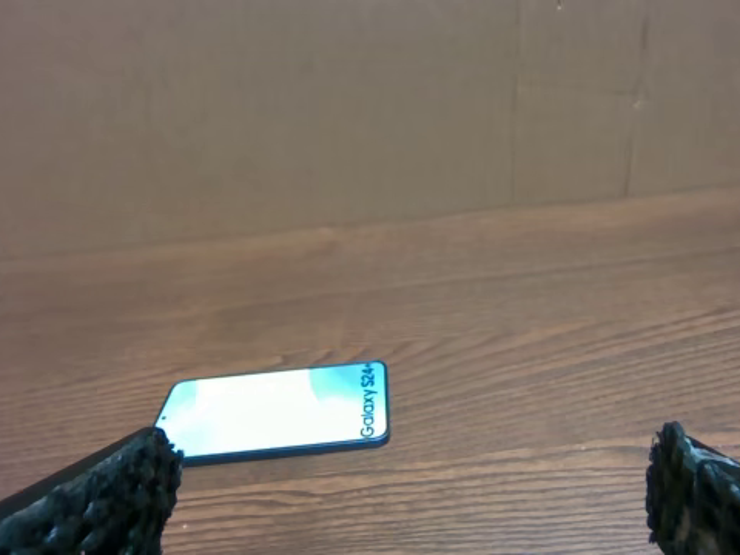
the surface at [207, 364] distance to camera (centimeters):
41.8
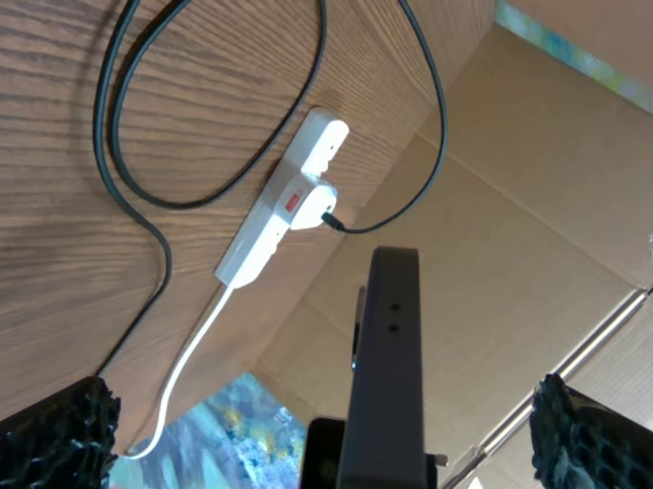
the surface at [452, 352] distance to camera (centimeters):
76.6
